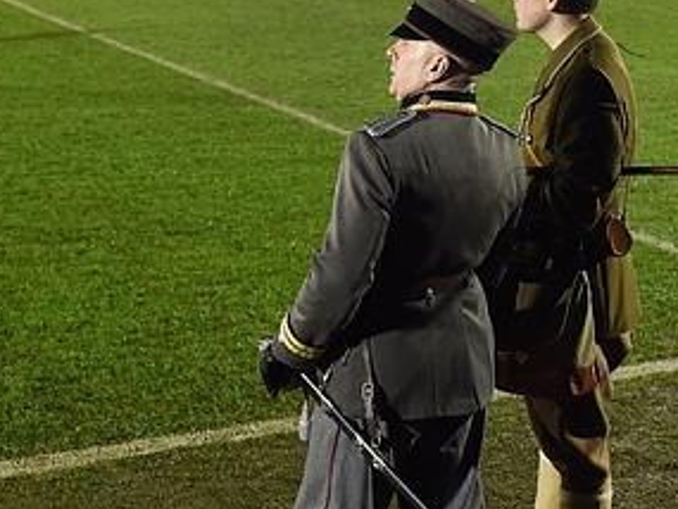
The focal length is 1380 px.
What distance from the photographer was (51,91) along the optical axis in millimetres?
14431

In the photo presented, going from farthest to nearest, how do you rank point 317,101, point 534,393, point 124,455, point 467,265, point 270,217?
1. point 317,101
2. point 270,217
3. point 124,455
4. point 534,393
5. point 467,265

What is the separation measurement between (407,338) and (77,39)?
15.4 metres

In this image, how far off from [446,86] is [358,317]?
0.64 m

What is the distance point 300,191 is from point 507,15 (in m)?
10.5

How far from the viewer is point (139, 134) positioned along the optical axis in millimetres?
12235

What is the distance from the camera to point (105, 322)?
24.2 ft

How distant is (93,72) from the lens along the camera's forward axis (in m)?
15.6

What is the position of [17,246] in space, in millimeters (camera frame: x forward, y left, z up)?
(8837, 2065, 54)

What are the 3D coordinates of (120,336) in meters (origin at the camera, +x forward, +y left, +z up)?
(7.18, 1.14, -0.43)

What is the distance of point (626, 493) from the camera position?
548 cm

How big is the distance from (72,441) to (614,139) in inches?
113

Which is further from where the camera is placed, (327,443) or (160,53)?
(160,53)

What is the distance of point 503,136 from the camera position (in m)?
3.73

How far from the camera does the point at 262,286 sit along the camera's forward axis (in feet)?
26.2

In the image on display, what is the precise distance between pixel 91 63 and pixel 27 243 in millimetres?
7757

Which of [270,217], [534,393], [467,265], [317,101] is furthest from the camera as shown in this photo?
[317,101]

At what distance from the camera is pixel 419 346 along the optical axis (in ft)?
12.0

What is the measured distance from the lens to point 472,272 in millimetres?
3742

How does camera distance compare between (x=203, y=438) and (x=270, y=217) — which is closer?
(x=203, y=438)

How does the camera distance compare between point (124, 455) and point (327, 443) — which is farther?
point (124, 455)

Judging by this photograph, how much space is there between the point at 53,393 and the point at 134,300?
1391 mm

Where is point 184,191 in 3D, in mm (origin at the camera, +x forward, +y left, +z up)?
(10213, 1148, 468)
